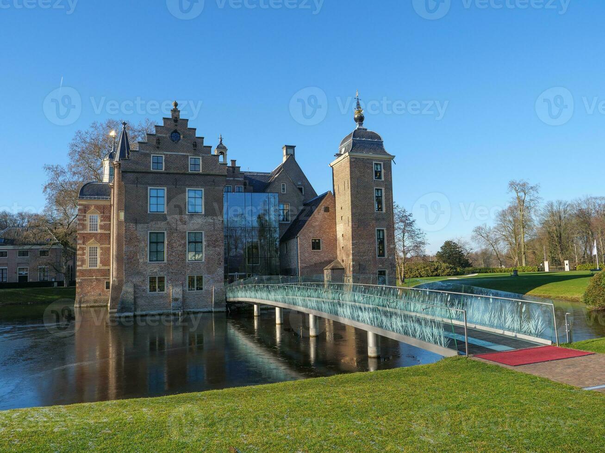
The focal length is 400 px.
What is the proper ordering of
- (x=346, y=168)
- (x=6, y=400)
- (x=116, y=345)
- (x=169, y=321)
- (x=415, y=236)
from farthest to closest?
(x=415, y=236) > (x=346, y=168) > (x=169, y=321) > (x=116, y=345) > (x=6, y=400)

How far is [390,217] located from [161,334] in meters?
19.0

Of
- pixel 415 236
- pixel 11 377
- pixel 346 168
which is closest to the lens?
pixel 11 377

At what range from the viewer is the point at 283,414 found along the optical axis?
6.70 meters

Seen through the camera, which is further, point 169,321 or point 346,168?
point 346,168

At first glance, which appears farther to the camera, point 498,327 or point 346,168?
point 346,168

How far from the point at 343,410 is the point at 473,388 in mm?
2587

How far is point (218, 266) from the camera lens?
30.7 m

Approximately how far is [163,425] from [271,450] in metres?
1.99

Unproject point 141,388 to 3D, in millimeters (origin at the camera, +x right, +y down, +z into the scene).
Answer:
(-4872, 4893, 12203)

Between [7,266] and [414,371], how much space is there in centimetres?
5890

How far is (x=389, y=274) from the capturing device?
102 ft

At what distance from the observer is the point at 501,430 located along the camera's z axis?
5.69 meters

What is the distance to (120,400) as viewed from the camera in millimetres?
8602

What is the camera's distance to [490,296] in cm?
1142

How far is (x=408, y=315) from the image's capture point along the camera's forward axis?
12.2 m

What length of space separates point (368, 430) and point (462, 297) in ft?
24.3

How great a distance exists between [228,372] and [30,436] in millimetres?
8355

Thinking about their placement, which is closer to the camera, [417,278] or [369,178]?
[369,178]

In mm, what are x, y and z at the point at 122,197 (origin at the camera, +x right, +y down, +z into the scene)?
(-13152, -2113, 29469)

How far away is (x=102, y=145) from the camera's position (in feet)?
140

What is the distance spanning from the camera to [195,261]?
99.1 feet

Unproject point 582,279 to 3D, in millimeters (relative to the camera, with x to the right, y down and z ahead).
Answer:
(23258, 4409, 33562)
